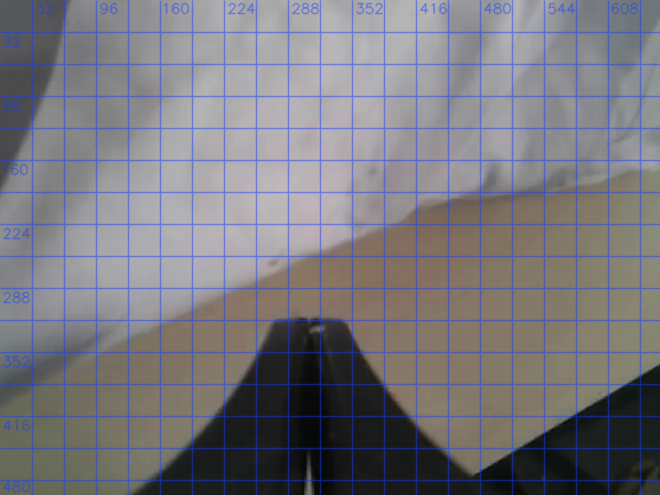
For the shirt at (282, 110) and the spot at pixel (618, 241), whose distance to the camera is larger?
the spot at pixel (618, 241)

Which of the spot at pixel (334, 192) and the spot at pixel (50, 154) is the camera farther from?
the spot at pixel (334, 192)

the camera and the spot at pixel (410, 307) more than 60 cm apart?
nope

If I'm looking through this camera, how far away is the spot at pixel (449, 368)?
about 29.1 cm

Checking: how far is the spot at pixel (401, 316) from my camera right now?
about 25.1 cm

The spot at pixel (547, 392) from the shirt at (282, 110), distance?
about 26.1 cm

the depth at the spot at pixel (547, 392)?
about 36.6 cm

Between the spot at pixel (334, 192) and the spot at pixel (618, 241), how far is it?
about 19.9 cm

